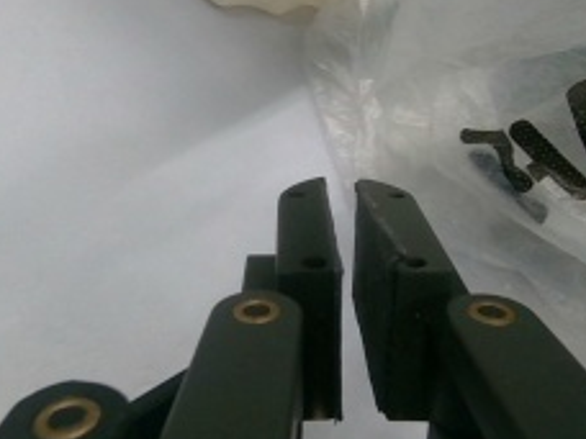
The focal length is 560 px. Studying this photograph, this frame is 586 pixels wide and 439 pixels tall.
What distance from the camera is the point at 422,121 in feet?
0.615

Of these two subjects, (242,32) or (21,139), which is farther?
(242,32)

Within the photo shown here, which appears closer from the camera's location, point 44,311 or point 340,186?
point 44,311

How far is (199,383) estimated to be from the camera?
6.4 centimetres

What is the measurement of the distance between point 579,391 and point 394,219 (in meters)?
0.045

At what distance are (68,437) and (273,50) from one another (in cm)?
17.1

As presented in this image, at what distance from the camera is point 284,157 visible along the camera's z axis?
0.183 meters

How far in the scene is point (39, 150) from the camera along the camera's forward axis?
6.79 inches

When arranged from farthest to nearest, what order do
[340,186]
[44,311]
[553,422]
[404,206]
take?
[340,186], [44,311], [404,206], [553,422]

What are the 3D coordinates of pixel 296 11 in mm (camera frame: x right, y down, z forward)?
(2, -80, 218)

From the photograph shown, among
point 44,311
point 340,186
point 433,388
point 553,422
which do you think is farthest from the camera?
point 340,186

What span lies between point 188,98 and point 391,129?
0.227 ft

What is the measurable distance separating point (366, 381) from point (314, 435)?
19 mm

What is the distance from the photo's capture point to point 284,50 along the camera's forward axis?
207mm

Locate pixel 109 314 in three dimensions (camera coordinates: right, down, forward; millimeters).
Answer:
(-49, 26, 149)

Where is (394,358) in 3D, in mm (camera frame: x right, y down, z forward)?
(15, 21, 84)

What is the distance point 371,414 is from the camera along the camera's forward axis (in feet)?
0.462

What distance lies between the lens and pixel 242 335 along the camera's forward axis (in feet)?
0.240

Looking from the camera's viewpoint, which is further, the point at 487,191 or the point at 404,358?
the point at 487,191

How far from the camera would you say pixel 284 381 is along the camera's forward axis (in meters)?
0.064

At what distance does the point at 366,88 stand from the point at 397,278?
12.7 centimetres

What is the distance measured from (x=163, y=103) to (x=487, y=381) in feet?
0.498

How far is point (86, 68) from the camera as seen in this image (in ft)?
0.623
